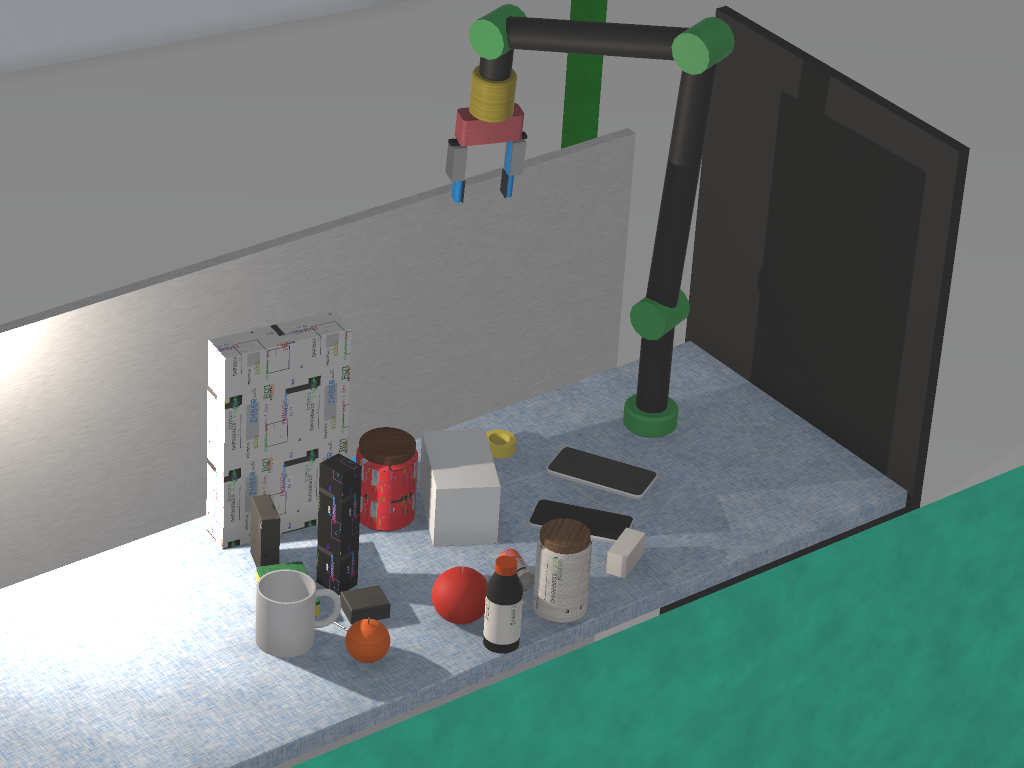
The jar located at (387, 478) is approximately 0.08 meters in width.
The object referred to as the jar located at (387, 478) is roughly 0.15 meters long.
